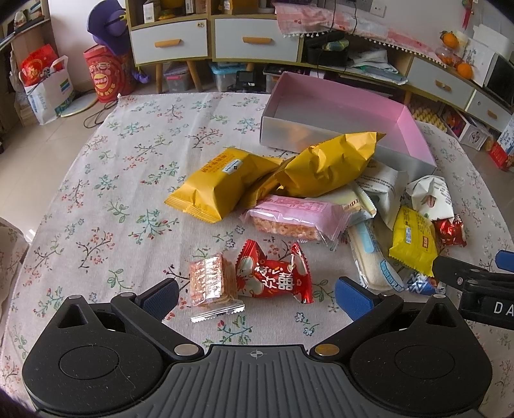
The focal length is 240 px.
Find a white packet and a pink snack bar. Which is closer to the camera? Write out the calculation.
White packet: at (384, 183), depth ≈ 22.0 cm
Pink snack bar: at (305, 219), depth ≈ 19.0 cm
Comparison: 19.0 < 22.0
Closer: pink snack bar
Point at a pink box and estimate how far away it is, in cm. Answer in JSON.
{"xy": [307, 111], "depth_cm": 36.9}
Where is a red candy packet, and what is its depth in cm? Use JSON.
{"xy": [450, 232], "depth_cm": 21.1}
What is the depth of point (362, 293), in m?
0.10
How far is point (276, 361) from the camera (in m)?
0.06
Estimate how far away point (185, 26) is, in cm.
70.8
